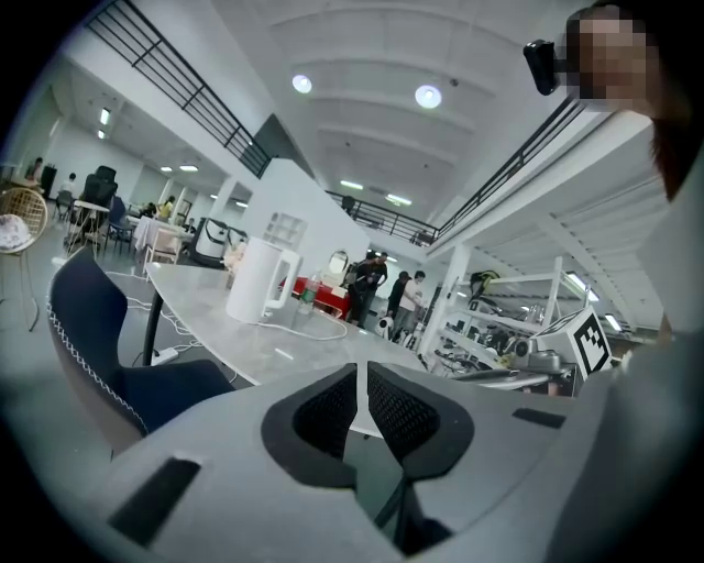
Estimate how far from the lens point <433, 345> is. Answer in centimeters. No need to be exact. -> 268
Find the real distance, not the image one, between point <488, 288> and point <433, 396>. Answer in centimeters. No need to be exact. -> 229
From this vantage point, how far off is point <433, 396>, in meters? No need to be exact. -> 0.06
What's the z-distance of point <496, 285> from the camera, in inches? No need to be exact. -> 62
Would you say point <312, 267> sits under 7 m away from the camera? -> Yes.
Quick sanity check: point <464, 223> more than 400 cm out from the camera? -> No.
